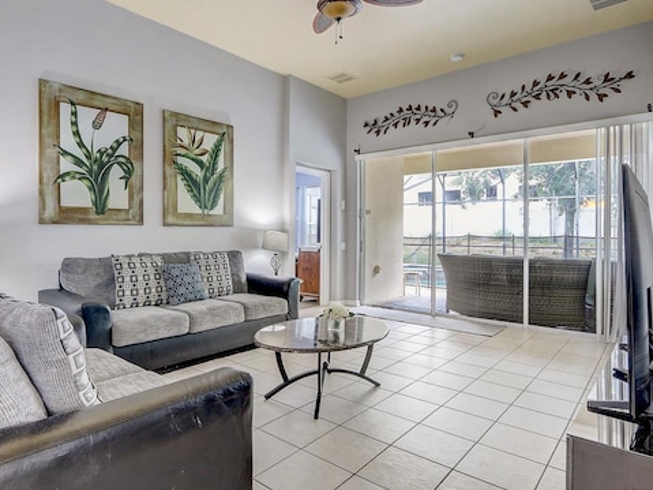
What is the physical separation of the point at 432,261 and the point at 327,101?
278 cm

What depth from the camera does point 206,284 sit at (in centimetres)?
422

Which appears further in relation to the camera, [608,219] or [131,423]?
[608,219]

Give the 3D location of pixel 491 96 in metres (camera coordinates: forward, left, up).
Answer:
(5.25, -2.01, 1.82)

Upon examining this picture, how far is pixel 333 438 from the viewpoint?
7.93 ft

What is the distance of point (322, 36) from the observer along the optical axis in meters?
4.42

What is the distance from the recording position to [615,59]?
176 inches

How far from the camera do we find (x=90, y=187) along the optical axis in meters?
3.69

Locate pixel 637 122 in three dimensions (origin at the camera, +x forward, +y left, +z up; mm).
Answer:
(4360, -3084, 1229)

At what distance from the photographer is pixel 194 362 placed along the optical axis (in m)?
3.69

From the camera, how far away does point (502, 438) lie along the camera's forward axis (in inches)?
97.9

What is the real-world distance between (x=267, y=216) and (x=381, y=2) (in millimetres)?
2993

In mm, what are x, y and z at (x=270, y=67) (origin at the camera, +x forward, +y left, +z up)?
(5311, 719, 2262)

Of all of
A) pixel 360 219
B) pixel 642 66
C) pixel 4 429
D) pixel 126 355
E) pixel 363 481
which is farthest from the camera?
pixel 360 219

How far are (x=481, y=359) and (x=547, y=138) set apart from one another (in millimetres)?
2716

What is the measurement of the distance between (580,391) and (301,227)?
6349mm

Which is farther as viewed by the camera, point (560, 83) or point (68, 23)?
point (560, 83)

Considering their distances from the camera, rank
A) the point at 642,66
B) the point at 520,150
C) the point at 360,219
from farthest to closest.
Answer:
1. the point at 360,219
2. the point at 520,150
3. the point at 642,66

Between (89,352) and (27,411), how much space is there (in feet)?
4.71

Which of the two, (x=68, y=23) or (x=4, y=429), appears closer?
(x=4, y=429)

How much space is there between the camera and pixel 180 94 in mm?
4410

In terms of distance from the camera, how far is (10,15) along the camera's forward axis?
10.3ft

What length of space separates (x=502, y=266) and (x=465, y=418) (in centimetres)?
285
